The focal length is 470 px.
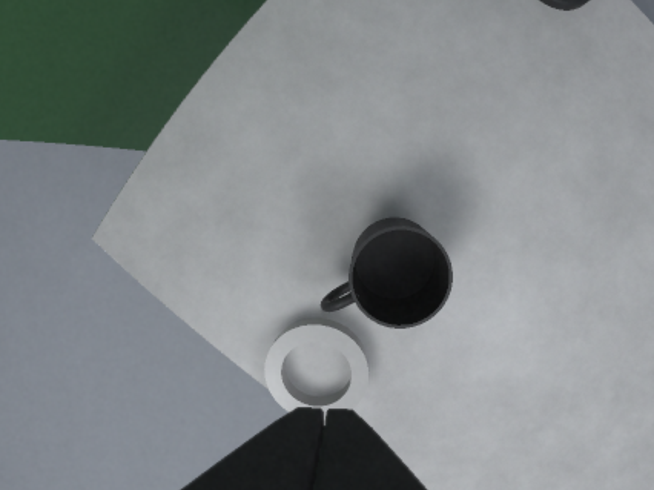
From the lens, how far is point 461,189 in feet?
1.550

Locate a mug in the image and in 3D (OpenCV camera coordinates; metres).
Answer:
(395,275), at (0.071, 0.032, 0.486)

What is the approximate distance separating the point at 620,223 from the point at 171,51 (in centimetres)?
78.9

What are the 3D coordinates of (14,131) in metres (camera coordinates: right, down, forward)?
(-0.450, -0.170, 0.566)

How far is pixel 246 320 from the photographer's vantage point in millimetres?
511

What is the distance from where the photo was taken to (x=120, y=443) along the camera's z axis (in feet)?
4.282

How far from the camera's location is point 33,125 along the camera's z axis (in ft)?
1.959

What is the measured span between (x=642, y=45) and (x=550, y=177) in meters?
0.209

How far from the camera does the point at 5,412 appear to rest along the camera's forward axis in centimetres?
134.2

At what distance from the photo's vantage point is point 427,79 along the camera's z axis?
18.12 inches

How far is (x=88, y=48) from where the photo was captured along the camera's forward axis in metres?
0.592

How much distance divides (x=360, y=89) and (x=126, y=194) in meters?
0.281

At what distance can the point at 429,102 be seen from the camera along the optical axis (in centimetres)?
46.3

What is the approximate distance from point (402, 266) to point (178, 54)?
2.117 feet

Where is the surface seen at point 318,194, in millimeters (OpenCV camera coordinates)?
(-9, -52, 486)
